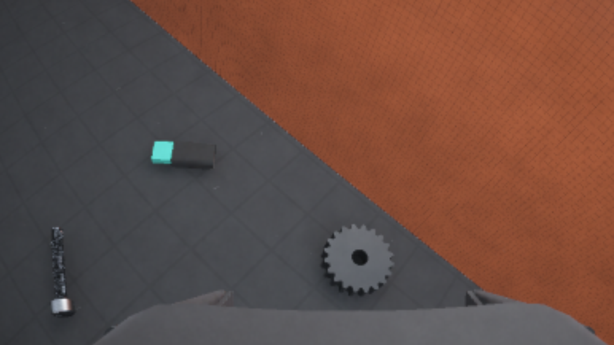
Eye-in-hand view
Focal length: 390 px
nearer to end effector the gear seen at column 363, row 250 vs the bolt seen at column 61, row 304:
gear
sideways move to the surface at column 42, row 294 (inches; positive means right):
-9.2
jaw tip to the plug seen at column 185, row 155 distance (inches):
8.5
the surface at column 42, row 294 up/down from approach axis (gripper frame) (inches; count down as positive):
1.9
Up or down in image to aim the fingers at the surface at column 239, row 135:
up
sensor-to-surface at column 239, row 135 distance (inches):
13.7
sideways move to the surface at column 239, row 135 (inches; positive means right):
-4.0
